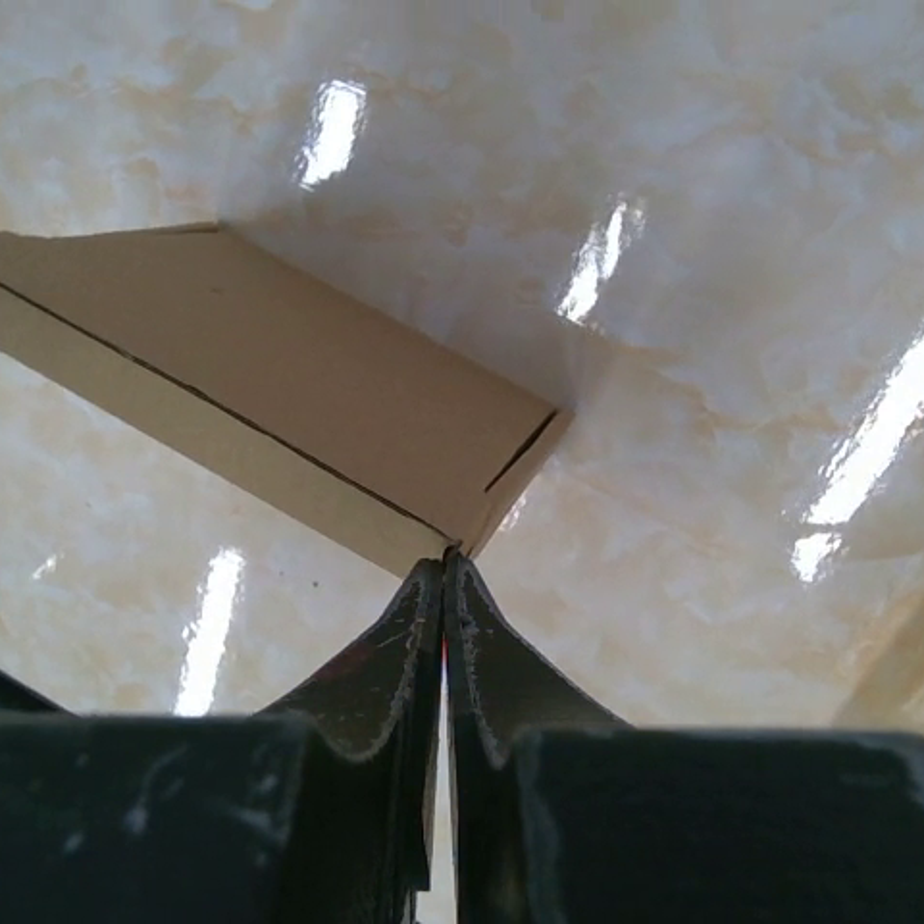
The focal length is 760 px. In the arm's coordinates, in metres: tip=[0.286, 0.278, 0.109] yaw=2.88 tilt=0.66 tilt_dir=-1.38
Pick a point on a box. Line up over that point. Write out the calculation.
Box: pixel (330, 409)
Spot straight below the gripper: (538, 461)
Offset right in the picture ~ -0.035 m
Offset up in the picture ~ 0.026 m
Picture right, in the arm's axes = (cos(yaw), sin(yaw)) = (cos(2.88), sin(2.88)) = (-0.966, 0.259)
Picture up, in the arm's axes = (-sin(yaw), cos(yaw)) = (-0.259, -0.966)
Move = offset right * picture right + offset up * picture up = -0.035 * (-0.966, 0.259) + 0.026 * (-0.259, -0.966) = (0.027, -0.034) m
New position = tip + move = (0.286, 0.278) + (0.027, -0.034) = (0.313, 0.244) m
Distance to move = sqrt(0.027**2 + (-0.034)**2) = 0.043 m
Lined up to begin with (within 0.02 m)? 0.043 >= 0.02, so no
